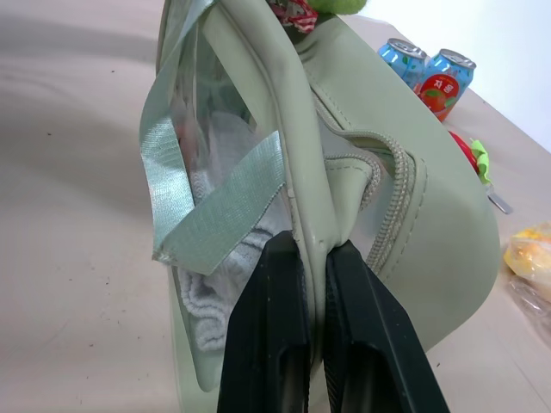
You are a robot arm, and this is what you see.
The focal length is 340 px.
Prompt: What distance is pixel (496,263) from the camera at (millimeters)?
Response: About 108 mm

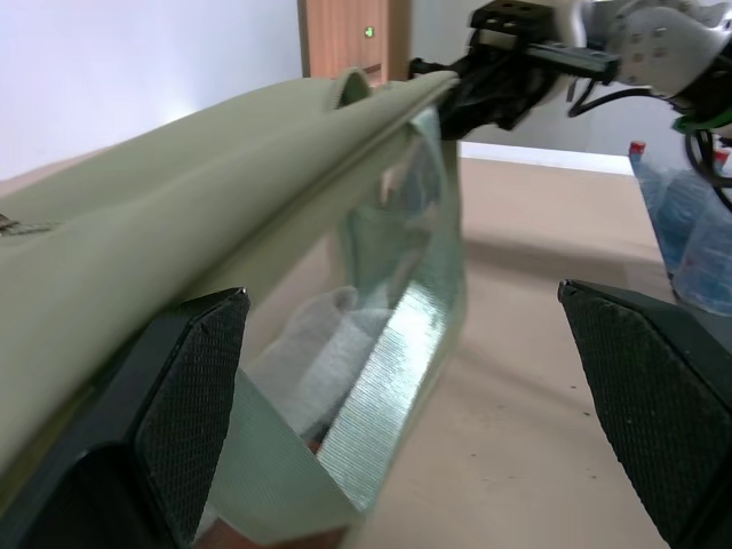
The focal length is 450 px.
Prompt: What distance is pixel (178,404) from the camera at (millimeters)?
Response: About 65 mm

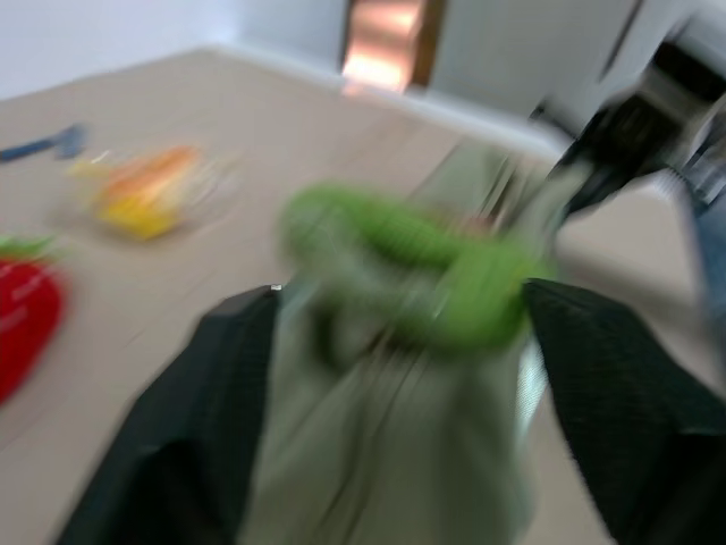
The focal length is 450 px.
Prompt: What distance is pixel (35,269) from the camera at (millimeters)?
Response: About 268 mm

